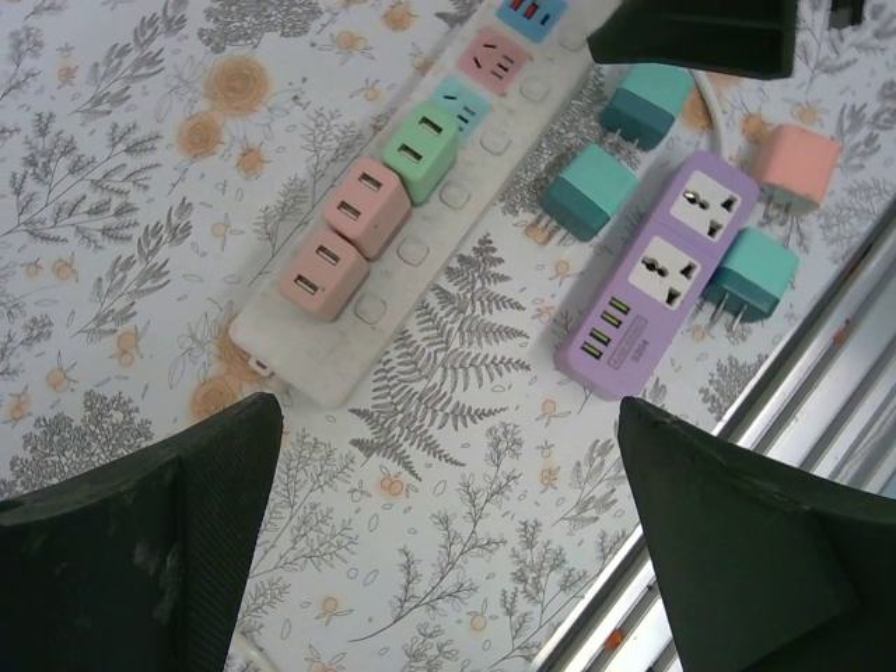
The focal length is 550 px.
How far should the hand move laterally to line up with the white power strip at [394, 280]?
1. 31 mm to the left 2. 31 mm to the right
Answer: 1. 31 mm to the left
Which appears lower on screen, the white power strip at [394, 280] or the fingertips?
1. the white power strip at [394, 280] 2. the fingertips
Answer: 2. the fingertips
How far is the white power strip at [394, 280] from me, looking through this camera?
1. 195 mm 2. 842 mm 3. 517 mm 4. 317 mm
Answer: 4. 317 mm
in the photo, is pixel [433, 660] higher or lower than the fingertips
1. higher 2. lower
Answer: 2. lower
